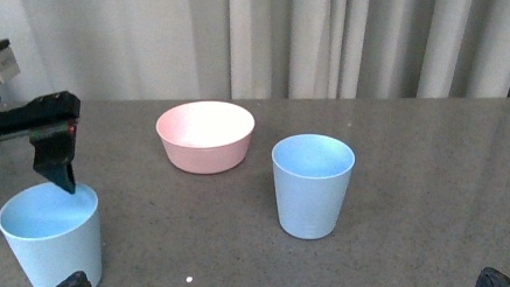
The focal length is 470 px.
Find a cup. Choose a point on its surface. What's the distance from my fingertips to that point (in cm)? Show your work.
Where the fingertips would meet: pixel (279, 282), depth ≈ 10.0 cm
Cup: pixel (314, 163), depth ≈ 47.4 cm
Ahead = object depth - fingertip depth = 47.4 - 10.0 = 37.4 cm
Right of the fingertips ≈ 6.5 cm
Down from the fingertips ≈ -3.7 cm
Total distance = sqrt(ahead^2 + right^2 + down^2) = sqrt(37.4^2 + 6.5^2 + (-3.7)^2) = 38.1 cm
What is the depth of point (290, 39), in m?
0.707
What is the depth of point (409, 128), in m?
0.660
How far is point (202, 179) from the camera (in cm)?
55.3
